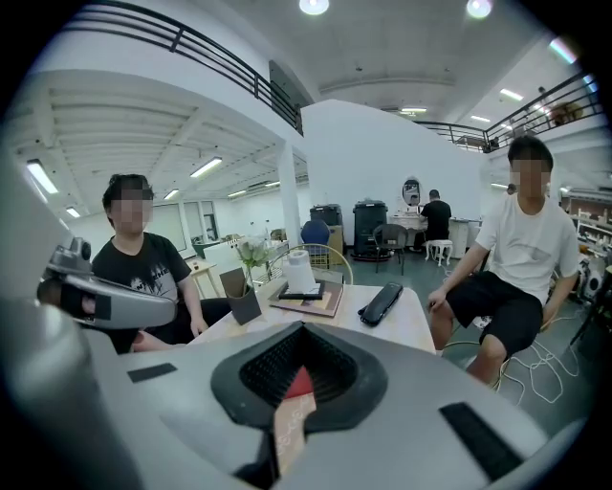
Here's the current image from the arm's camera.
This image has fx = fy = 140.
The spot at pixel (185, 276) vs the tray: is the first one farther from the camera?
yes
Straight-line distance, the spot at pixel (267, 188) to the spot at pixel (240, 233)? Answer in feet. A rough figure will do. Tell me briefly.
Straight-line distance, the spot at pixel (267, 188) to the spot at pixel (240, 233): 6 feet.
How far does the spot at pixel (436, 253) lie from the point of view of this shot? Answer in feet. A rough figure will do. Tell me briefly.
Along the camera's viewing axis, the spot at pixel (436, 253) is 6 feet out.
